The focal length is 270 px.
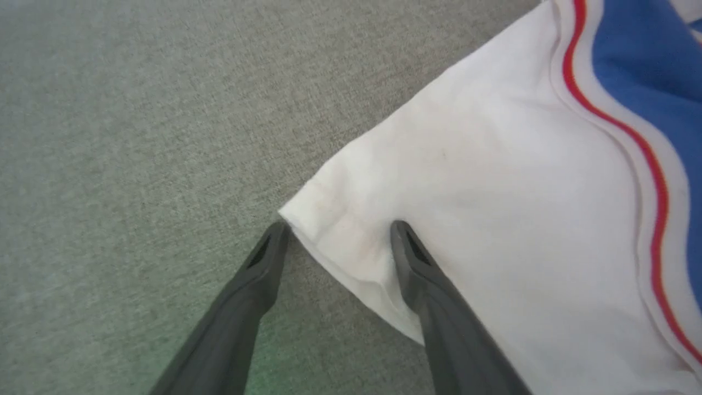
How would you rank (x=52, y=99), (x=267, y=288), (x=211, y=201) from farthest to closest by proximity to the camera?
(x=52, y=99) → (x=211, y=201) → (x=267, y=288)

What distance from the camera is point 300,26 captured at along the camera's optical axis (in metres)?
0.129

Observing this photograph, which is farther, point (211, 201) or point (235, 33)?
point (235, 33)

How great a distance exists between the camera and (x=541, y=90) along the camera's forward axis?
0.375ft

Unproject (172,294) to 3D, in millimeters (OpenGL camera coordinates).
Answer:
(-61, -36, -93)

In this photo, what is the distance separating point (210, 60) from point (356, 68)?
0.222 ft

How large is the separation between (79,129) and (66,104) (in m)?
0.020

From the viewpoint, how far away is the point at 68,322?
9.1 cm

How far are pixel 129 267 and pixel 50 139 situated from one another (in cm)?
7.7

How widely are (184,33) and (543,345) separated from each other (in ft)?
0.658

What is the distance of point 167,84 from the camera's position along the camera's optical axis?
0.121 meters

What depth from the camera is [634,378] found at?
0.084 m

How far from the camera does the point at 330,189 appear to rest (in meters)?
0.102

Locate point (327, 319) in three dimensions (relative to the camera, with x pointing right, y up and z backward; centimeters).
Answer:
(-0.7, -4.3, -9.0)

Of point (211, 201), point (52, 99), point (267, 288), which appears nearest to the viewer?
point (267, 288)

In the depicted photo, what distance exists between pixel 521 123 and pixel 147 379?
0.165m

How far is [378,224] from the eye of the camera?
100 mm

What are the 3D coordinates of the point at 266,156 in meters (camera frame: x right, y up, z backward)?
(-0.033, 0.014, -0.107)

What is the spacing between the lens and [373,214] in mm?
101

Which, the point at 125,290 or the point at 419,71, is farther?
the point at 419,71

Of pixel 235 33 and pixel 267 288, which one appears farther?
pixel 235 33

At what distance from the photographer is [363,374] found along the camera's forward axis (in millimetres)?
87

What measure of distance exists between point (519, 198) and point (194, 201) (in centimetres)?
12.3
